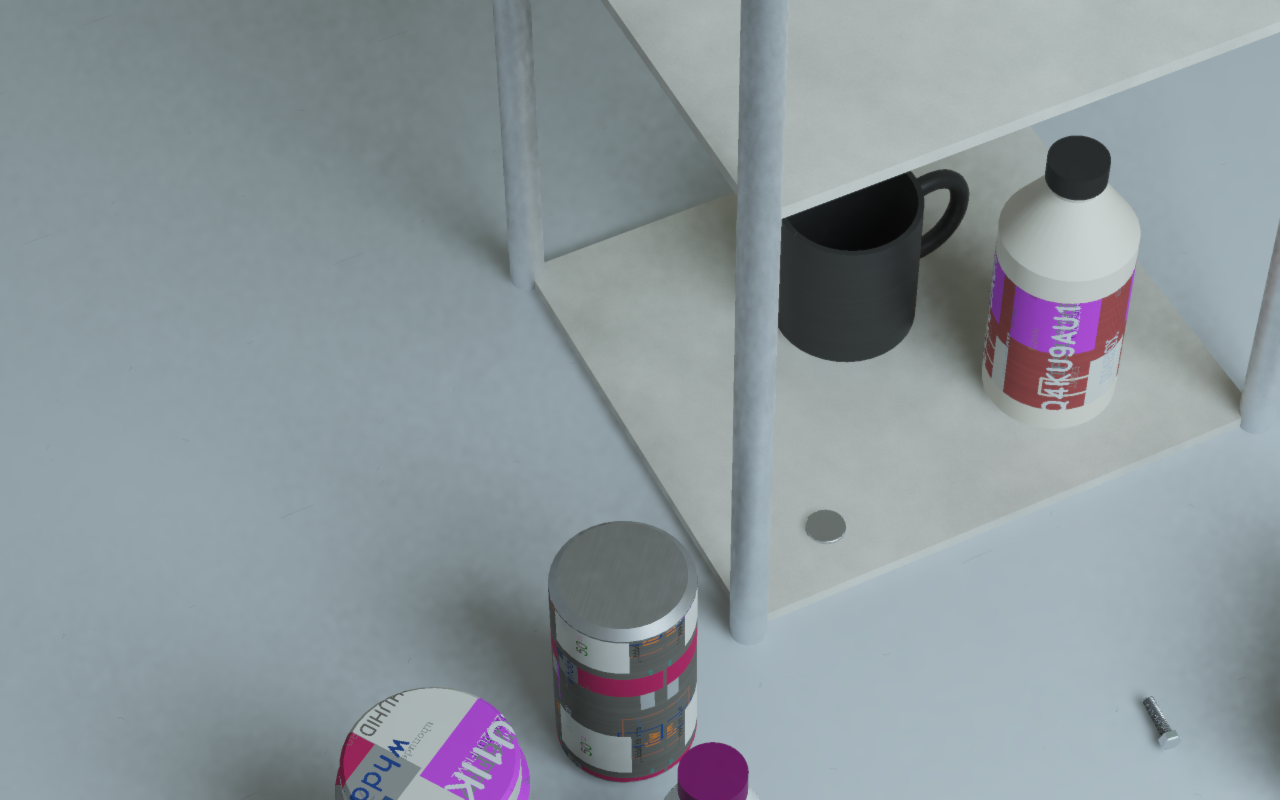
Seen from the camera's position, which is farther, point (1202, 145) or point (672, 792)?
point (1202, 145)

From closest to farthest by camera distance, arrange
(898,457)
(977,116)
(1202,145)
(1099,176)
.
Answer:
(977,116), (1099,176), (898,457), (1202,145)

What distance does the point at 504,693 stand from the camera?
149.8 centimetres

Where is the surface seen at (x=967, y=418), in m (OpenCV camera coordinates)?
(0.165, 0.009, 1.591)

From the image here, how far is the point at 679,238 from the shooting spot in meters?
1.671

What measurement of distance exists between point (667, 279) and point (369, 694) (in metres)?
0.292

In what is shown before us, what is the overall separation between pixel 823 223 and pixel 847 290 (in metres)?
0.075

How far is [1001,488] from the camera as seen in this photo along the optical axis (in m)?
1.563

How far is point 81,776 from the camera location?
57.91 inches

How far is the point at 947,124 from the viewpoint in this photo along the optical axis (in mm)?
1323

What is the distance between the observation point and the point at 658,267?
1.658 meters

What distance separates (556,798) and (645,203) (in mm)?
376

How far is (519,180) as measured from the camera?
1.592m

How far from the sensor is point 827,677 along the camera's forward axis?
1.501 meters

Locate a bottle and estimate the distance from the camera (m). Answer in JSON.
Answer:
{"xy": [1060, 291], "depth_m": 1.506}

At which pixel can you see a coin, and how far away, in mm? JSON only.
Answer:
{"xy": [825, 526], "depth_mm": 1547}

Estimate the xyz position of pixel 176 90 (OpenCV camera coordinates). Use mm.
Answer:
(-258, -172, 1754)

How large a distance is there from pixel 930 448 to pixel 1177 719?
0.627 ft

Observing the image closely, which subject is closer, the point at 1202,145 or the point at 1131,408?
the point at 1131,408
